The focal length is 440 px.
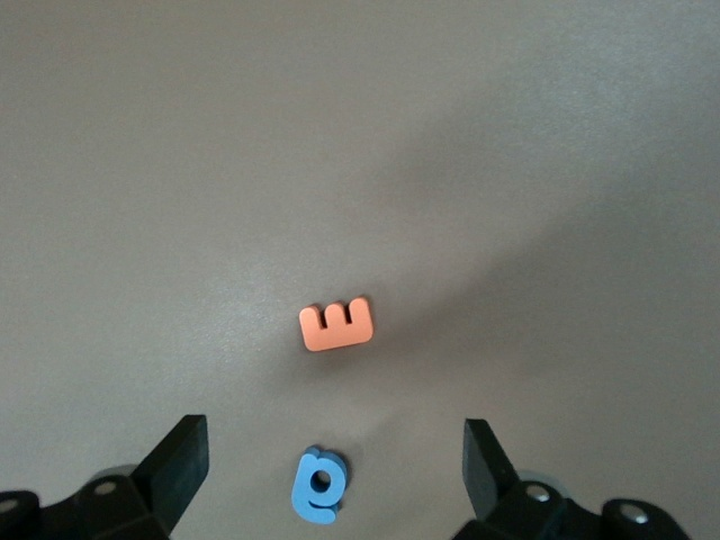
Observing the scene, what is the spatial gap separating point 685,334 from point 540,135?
111 millimetres

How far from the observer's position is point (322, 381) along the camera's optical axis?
0.210m

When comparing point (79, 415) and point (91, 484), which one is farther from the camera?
point (79, 415)

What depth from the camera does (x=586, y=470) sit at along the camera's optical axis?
203 millimetres

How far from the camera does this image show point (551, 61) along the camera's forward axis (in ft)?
0.627

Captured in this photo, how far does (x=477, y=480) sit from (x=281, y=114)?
17.1 cm

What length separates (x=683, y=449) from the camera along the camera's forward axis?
19.9 centimetres

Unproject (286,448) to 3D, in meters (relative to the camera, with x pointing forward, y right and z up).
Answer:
(0.214, -0.038, -0.085)

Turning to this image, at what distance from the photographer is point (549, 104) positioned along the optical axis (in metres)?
0.193

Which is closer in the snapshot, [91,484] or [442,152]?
[91,484]

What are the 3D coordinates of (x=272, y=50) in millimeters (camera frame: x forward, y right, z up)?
(200, -42, 104)

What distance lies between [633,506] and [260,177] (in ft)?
0.598

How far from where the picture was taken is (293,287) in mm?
208

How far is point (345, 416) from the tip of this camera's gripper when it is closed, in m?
0.047

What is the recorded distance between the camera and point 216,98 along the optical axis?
0.204 metres

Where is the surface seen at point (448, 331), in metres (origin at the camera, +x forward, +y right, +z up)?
(0.203, 0.040, -0.026)

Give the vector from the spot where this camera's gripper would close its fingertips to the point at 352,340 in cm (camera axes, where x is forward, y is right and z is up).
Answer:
(3.5, 0.5, 3.2)

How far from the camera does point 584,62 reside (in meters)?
0.190

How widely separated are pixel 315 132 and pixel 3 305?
0.596 ft

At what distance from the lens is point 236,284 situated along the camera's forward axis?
0.210 meters

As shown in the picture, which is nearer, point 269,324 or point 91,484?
point 91,484

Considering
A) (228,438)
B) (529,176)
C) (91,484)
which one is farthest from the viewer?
(228,438)

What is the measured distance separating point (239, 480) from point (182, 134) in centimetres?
17.2

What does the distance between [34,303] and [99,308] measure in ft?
0.115

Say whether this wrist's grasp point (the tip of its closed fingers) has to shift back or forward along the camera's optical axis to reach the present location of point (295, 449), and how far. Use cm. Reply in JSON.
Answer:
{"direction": "forward", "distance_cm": 4.9}

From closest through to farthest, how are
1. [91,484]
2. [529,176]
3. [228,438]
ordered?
[91,484], [529,176], [228,438]

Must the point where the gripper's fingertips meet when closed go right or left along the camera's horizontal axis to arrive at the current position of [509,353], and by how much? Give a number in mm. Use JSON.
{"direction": "right", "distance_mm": 78}
